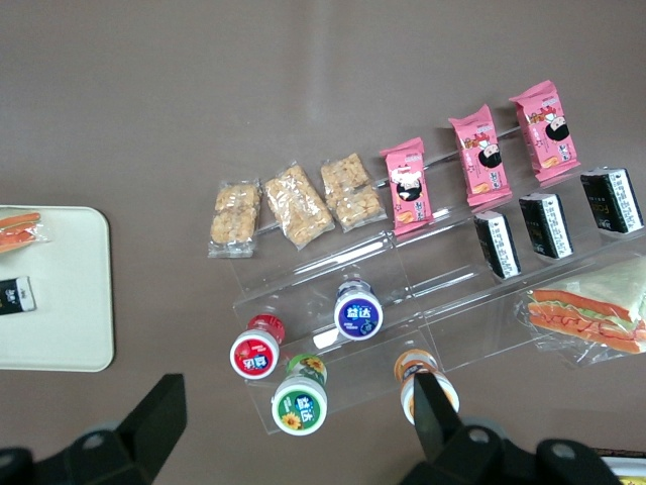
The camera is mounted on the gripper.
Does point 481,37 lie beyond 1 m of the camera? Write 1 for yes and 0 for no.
0

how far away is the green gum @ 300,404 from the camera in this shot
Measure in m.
Approx. 0.383 m

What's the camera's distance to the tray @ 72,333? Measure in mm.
Approx. 628 mm

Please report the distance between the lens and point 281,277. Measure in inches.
Approx. 23.9 in

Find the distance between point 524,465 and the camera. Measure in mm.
Approx. 93 mm

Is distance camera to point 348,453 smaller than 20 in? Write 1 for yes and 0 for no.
0

